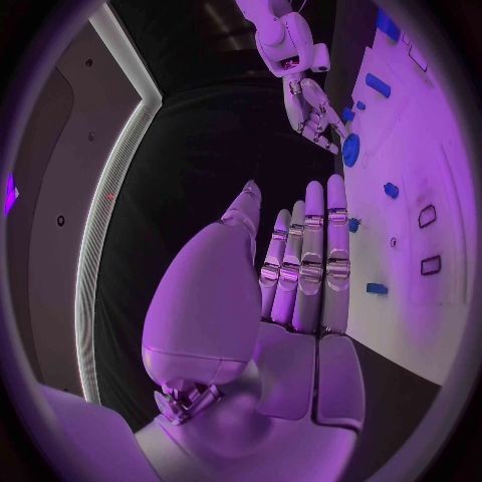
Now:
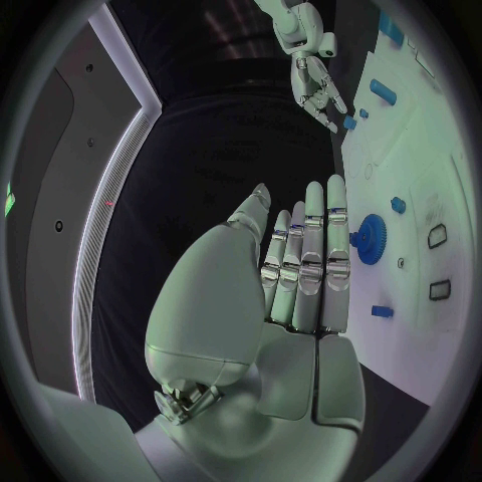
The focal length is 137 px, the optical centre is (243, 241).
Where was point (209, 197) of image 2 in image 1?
[210, 187]
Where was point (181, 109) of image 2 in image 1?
[181, 102]
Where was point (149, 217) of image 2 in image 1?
[150, 208]
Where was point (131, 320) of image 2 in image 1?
[132, 311]
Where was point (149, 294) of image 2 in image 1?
[150, 284]
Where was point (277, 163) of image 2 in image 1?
[277, 154]
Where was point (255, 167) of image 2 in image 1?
[256, 158]
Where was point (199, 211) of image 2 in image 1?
[200, 201]
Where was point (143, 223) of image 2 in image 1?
[144, 214]
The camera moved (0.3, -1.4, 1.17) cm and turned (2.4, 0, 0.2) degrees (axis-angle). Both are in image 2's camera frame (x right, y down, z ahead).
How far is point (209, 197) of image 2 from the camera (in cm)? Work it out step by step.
In image 1: (210, 187)
Lens distortion: too large to triangulate
Depth ≈ 68.3 cm
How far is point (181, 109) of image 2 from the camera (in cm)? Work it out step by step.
In image 1: (181, 102)
Lens distortion: too large to triangulate
Depth ≈ 98.3 cm
